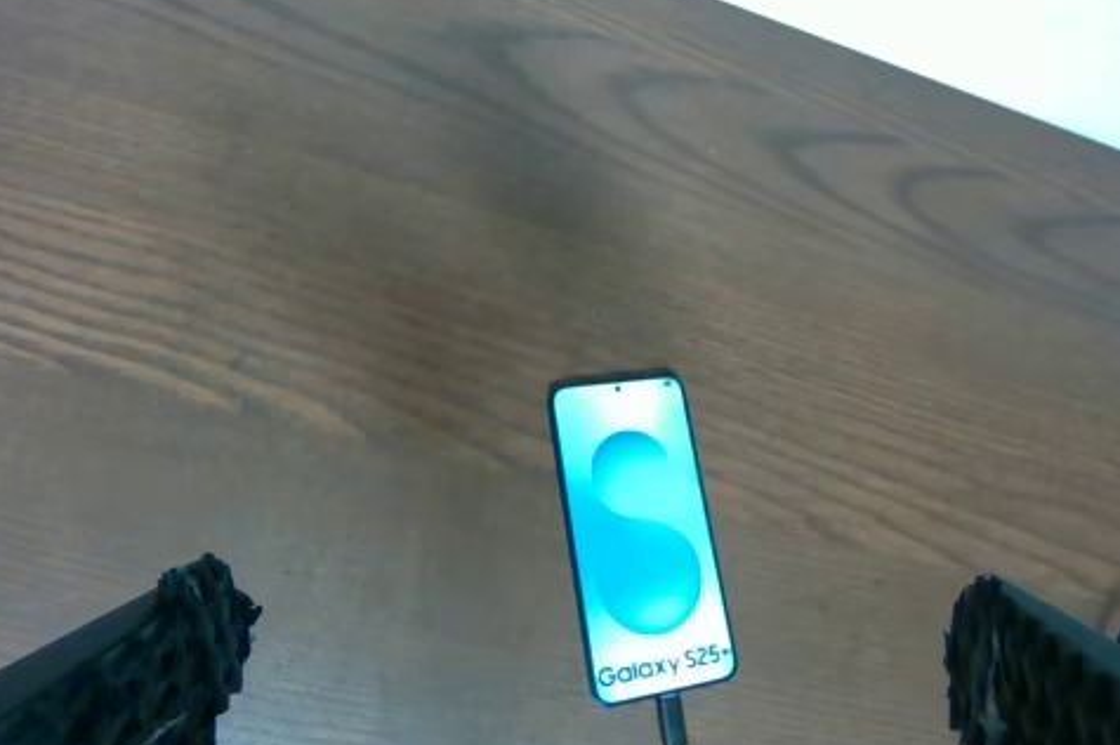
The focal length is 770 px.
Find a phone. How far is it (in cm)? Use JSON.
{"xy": [656, 633], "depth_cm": 37.6}
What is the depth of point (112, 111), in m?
0.389
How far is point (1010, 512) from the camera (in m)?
0.462
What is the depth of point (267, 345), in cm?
37.4
